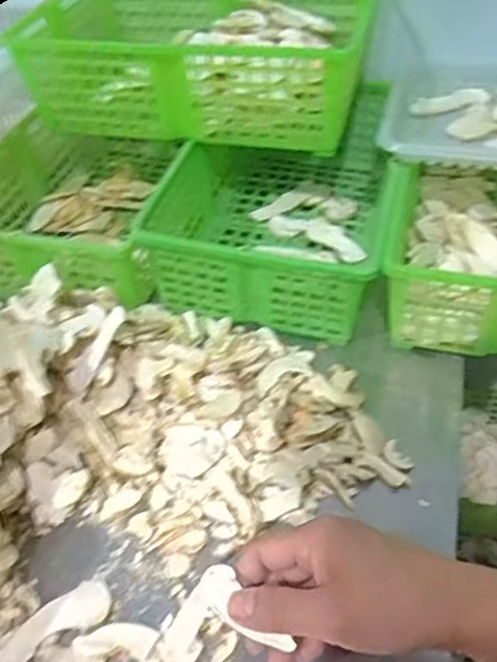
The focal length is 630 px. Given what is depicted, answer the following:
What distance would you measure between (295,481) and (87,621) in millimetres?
175

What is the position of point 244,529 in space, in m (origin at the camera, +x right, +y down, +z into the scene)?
(-0.003, 0.143, 0.452)

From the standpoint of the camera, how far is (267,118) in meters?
0.602

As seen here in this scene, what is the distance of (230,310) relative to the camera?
58.8 cm

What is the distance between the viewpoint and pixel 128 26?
76.9cm

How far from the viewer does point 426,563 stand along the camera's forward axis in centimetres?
33.5

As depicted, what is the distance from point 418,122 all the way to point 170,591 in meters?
0.516

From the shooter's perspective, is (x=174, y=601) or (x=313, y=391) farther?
(x=313, y=391)

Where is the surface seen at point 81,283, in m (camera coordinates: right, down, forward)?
(-0.156, -0.045, 0.586)

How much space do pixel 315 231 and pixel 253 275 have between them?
0.174 meters

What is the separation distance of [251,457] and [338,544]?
0.155 m

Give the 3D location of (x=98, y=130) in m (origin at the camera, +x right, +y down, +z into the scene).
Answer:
(-0.157, -0.211, 0.658)

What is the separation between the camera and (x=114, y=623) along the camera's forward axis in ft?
1.367

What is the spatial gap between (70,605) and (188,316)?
271 mm

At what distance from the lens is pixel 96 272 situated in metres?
0.576

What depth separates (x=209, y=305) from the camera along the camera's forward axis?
593mm

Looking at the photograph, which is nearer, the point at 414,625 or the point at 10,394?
the point at 414,625

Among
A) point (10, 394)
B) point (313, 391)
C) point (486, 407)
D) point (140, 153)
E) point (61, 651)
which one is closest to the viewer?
point (61, 651)

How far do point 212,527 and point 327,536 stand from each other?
131 mm

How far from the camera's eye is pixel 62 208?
72.5cm

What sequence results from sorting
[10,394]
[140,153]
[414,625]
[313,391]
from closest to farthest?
[414,625]
[10,394]
[313,391]
[140,153]

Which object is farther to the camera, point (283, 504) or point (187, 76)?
point (187, 76)

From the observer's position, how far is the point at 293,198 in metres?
0.730
